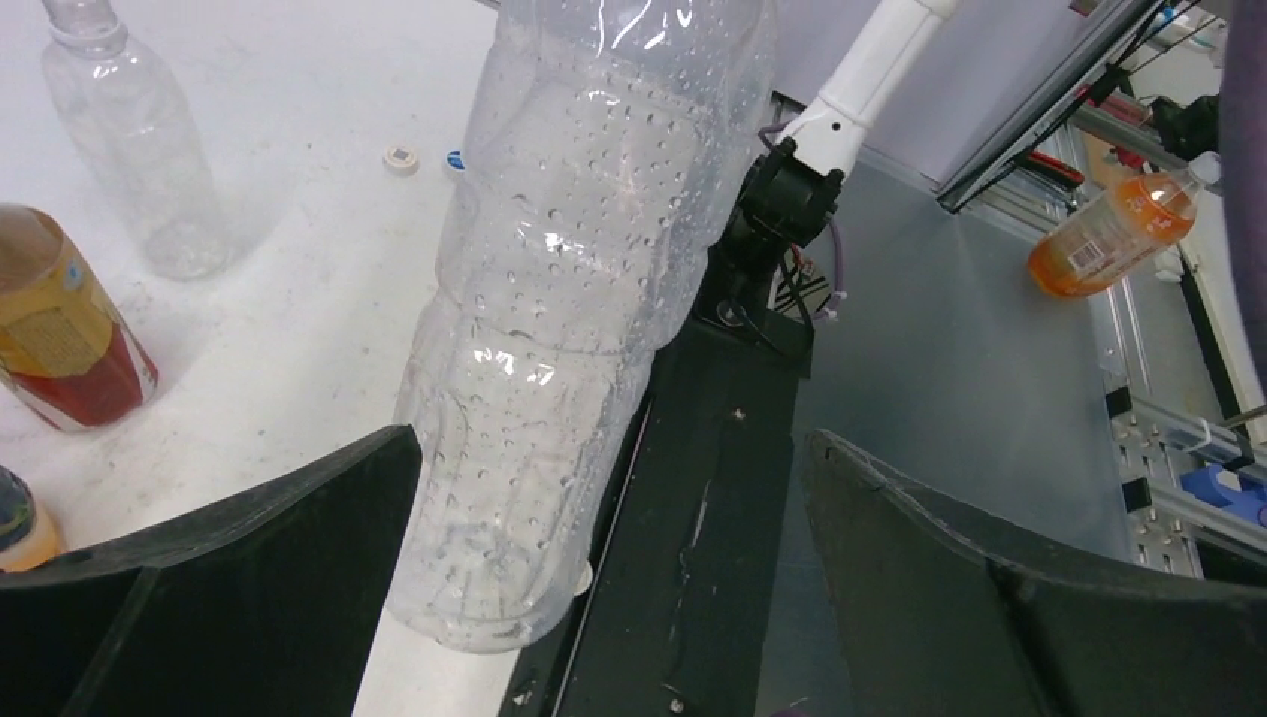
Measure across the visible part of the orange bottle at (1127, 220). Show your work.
Actual size: about 8.4 cm
Opposite edges: (1108, 190), (1149, 254)
Apparent size = sqrt((1149 - 1108)^2 + (254 - 190)^2) = 76 px
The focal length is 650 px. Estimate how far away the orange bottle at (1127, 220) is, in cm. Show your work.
Distance from the camera = focal length * actual size / apparent size = 650 * 8.4 / 76 = 71.8 cm
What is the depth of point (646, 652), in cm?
44.7
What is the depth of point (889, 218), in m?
0.787
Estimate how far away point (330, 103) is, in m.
0.611
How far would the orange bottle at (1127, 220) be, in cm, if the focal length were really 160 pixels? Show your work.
Distance from the camera = focal length * actual size / apparent size = 160 * 8.4 / 76 = 17.7 cm
